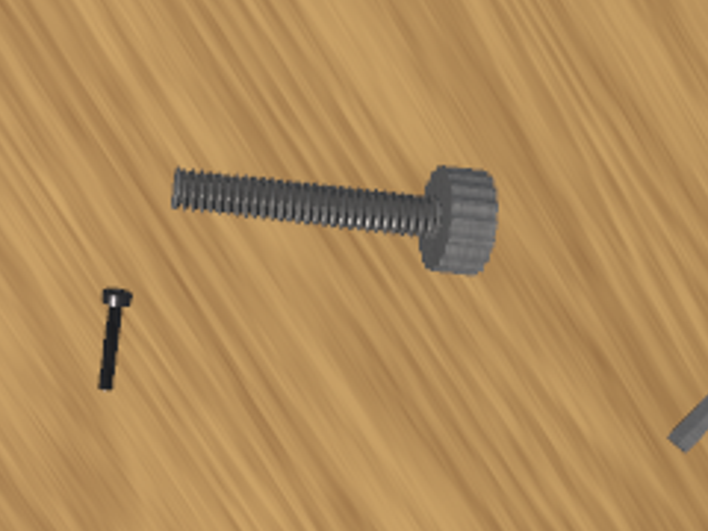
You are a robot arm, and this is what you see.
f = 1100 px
Camera distance of the surface at (502, 417)? No need to be exact. 23 cm.
Give the depth of the surface at (33, 435) relative to the camera. No need to be exact. 21 cm.
What's the camera's distance to the bolt at (113, 334)? No need to be exact. 20 cm.
How far do you reckon the surface at (591, 140) is from the bolt at (113, 334)? No need to be exact. 10 cm.
Could you tell me how far apart the surface at (33, 435) and the surface at (502, 417) really are? No need to be exact. 9 cm.
Where along the depth axis is the surface at (576, 125), counting from the camera? No need to be exact. 22 cm.
